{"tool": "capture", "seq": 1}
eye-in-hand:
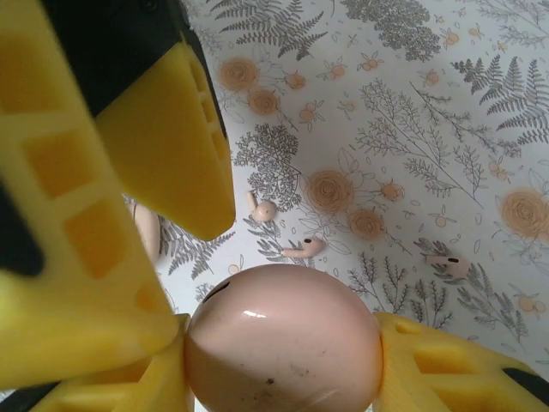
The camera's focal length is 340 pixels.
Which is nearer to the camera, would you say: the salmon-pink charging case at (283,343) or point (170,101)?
salmon-pink charging case at (283,343)

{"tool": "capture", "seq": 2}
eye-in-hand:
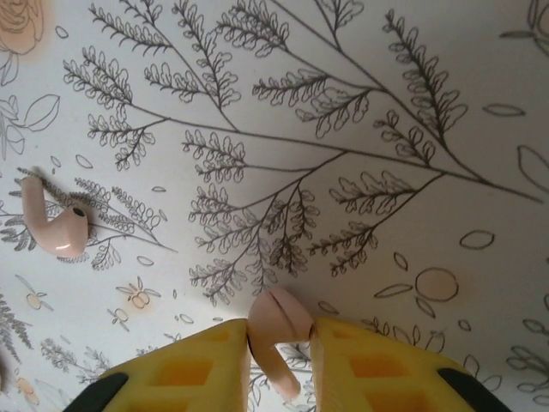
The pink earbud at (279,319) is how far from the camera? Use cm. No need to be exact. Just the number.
9

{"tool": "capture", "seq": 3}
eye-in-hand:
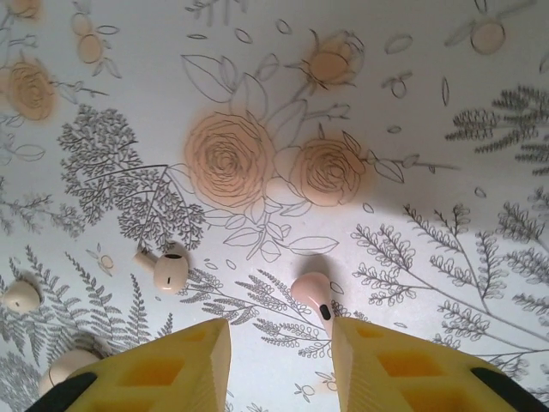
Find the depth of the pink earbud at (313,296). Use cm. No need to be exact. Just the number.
13

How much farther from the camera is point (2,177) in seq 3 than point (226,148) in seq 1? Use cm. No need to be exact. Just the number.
5

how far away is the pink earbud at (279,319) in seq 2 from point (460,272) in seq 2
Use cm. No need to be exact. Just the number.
4

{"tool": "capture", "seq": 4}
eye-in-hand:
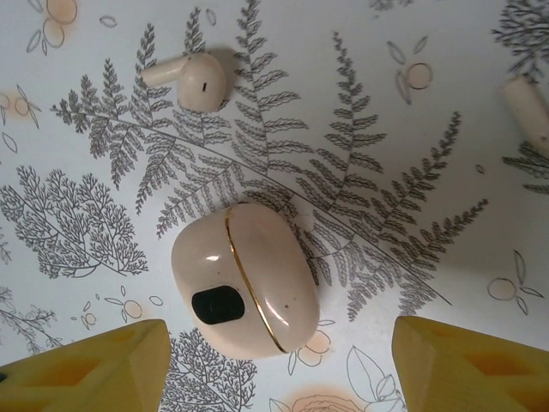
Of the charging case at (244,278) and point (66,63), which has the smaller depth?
charging case at (244,278)

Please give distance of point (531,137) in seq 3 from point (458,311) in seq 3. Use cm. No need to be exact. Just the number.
7

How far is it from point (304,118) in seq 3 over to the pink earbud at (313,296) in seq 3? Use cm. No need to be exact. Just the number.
7

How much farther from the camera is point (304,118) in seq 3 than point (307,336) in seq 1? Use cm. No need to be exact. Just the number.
5

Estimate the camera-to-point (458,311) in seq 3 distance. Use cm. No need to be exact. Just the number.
13

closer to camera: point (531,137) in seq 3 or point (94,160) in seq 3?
point (531,137) in seq 3

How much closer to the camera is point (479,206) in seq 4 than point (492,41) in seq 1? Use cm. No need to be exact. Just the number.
25

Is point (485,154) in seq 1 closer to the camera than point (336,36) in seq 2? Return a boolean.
False

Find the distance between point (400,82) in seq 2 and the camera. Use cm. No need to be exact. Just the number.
7

